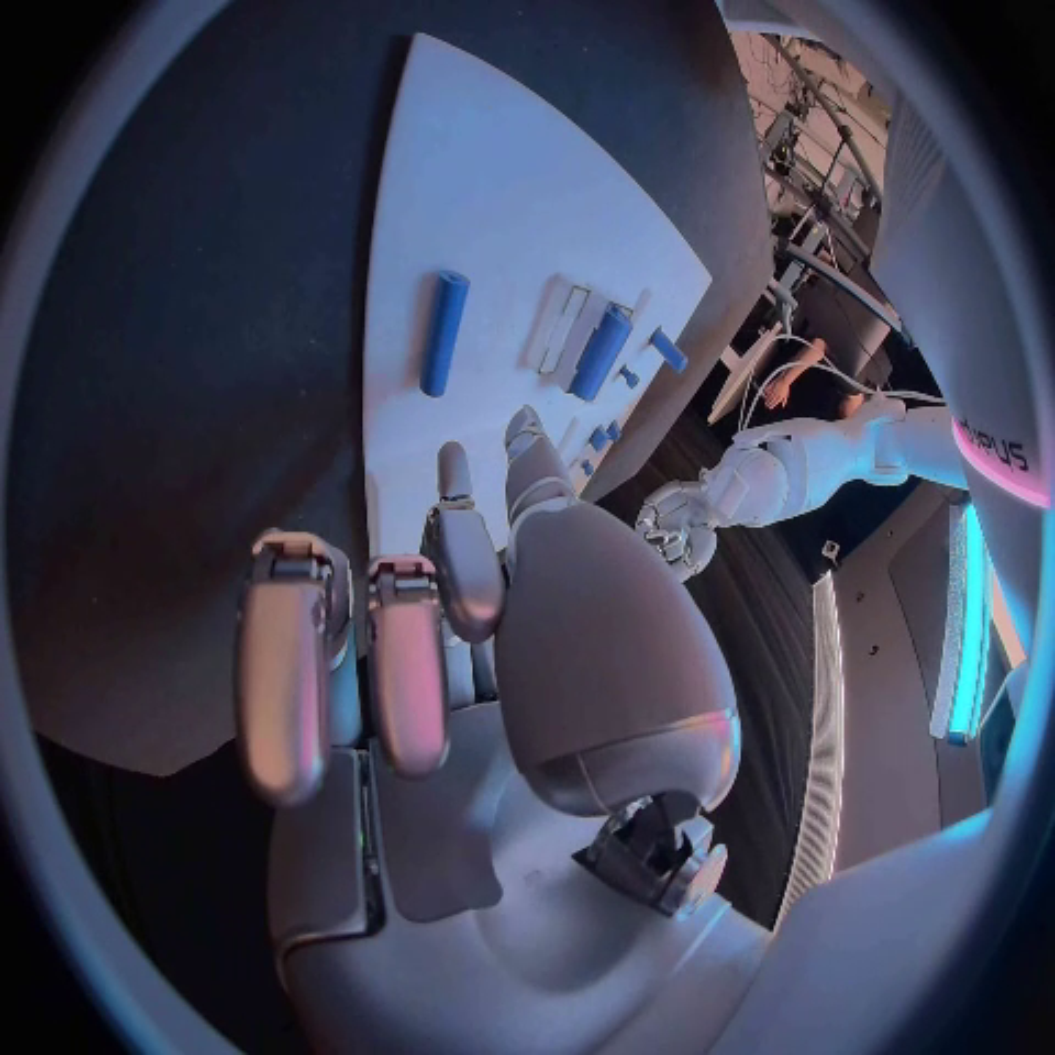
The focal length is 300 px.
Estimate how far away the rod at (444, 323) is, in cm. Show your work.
True size: about 4.9 cm
Opposite edges: (431, 397), (454, 273)
Size in pixels = sqrt((454 - 431)^2 + (397 - 273)^2) = 126 px
Depth = focal length * true size / size in pixels = 300 * 4.9 / 126 = 11.7 cm
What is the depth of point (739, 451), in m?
0.339
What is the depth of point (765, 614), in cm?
140.2
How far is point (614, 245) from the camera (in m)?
0.160
